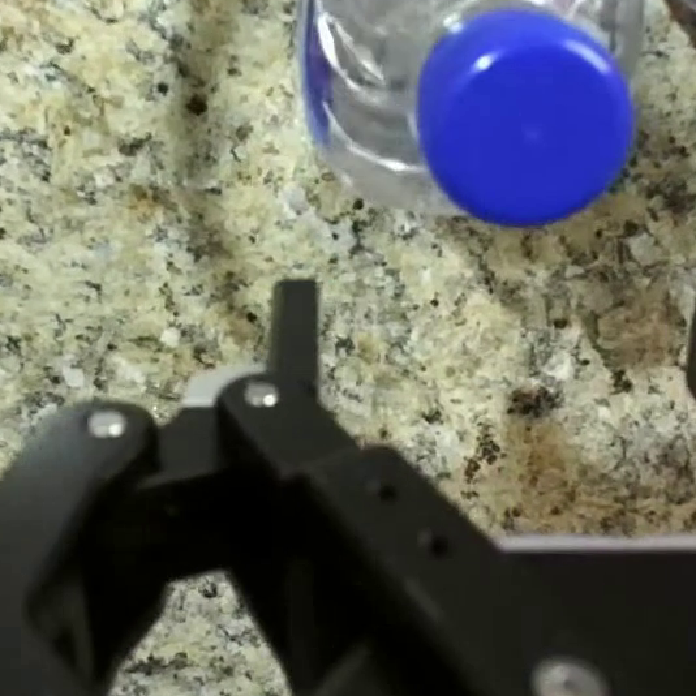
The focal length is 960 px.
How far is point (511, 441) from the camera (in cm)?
36.9
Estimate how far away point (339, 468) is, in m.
0.100
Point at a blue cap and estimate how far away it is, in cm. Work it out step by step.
Pixel: (527, 106)
Edge pixels: (419, 117), (634, 117)
Apparent span = 634 - 419 = 215 px
Physical span ≈ 2.9 cm
Distance from the camera = focal length · physical span / apparent span = 960 · 2.9 / 215 = 12.9 cm
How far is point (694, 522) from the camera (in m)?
0.387
